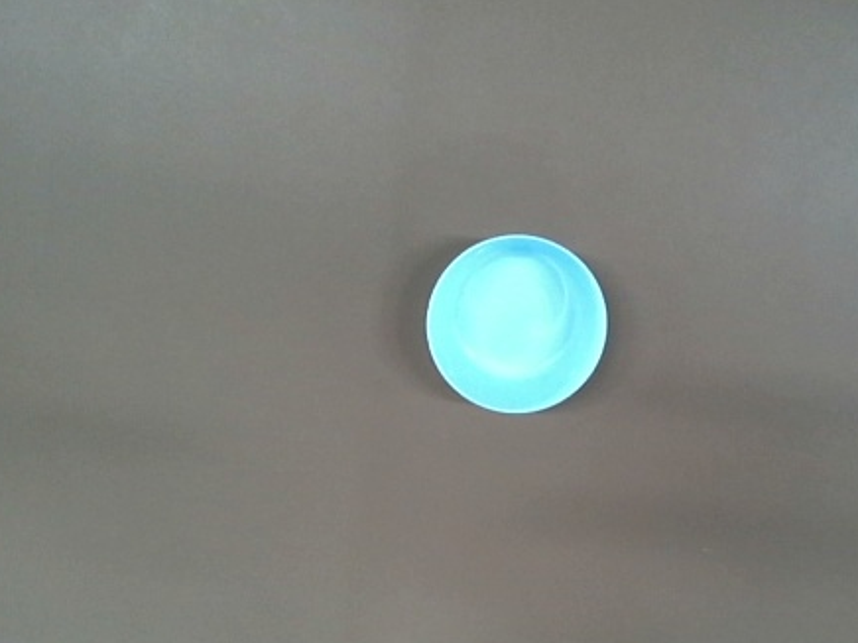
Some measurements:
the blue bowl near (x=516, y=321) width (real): 12.2 centimetres
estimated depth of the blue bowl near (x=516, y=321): 54.6 centimetres
